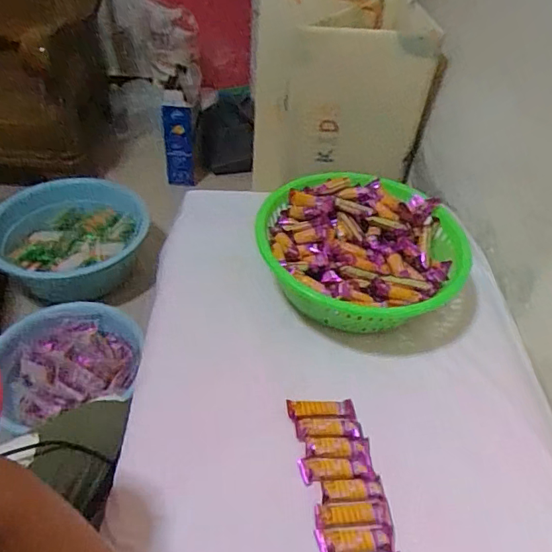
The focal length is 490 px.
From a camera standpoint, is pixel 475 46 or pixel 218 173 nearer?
pixel 475 46

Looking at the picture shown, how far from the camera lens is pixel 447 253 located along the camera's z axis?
858mm

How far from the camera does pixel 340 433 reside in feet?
2.129

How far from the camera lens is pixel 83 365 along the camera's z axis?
1.172m

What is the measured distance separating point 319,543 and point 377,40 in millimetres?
1031

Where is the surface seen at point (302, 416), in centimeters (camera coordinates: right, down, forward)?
(3.5, 19.0, 66.4)

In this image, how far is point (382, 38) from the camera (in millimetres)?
1118

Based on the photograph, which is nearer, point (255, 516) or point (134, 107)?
point (255, 516)

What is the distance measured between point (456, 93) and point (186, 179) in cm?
106.6

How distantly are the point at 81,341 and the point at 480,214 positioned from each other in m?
0.962

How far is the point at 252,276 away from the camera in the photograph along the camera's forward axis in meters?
0.833

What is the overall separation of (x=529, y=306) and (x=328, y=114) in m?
0.691

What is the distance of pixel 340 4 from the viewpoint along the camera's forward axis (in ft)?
4.266

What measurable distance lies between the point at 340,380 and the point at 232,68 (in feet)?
5.320

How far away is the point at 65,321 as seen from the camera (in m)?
1.228

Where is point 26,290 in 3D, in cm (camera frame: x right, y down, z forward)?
(-66.4, 3.8, 130.5)

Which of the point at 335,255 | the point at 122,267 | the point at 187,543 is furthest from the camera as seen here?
the point at 122,267

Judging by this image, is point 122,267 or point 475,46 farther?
point 122,267

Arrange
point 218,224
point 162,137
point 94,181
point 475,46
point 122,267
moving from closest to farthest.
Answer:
point 218,224 < point 475,46 < point 122,267 < point 94,181 < point 162,137

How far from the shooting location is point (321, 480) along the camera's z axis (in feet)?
1.996

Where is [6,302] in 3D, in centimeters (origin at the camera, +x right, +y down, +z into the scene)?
(-72.6, 7.0, 132.3)

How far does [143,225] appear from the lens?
4.948ft

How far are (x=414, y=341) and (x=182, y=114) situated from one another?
1252 millimetres
